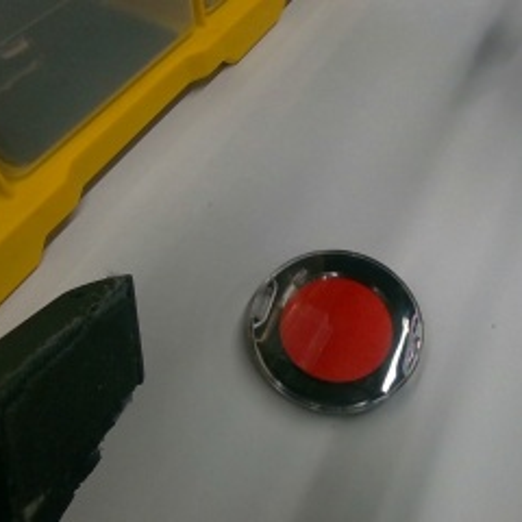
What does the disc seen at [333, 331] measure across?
About 2.5 inches.

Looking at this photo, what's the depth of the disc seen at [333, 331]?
That's 6.7 inches.

